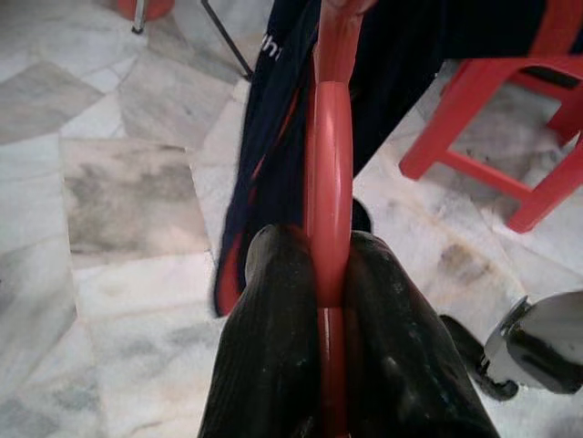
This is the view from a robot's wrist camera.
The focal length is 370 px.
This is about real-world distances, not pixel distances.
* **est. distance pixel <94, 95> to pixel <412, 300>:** 1176 millimeters
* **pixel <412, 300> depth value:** 64 millimeters
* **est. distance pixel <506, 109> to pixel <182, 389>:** 1072 millimeters
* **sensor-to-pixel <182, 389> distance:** 728 millimeters
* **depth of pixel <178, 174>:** 923 millimeters
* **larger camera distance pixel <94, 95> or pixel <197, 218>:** pixel <94, 95>
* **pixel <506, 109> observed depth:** 1012 millimeters
